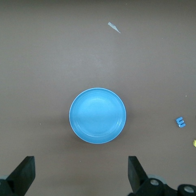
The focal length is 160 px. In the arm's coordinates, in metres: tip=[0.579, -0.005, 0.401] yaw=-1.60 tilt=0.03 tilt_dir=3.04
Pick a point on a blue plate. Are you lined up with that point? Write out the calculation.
Blue plate: at (98, 115)
Going straight down, the gripper lands at: (89, 103)
Gap right in the picture ≈ 0.031 m
Gap up in the picture ≈ -0.044 m
Picture right, in the arm's axes = (cos(yaw), sin(yaw)) = (cos(-1.60), sin(-1.60)) = (-0.029, -1.000)
Picture up, in the arm's axes = (-sin(yaw), cos(yaw)) = (1.000, -0.029)
Move = gap right × picture right + gap up × picture up = 0.031 × (-0.029, -1.000) + (-0.044) × (1.000, -0.029) = (-0.045, -0.030) m
New position = tip + move = (0.579, -0.005) + (-0.045, -0.030) = (0.534, -0.035) m
Distance to move = √((-0.045)² + (-0.030)²) = 0.054 m
Lined up (within 0.02 m)? 0.054 ≥ 0.02, so no
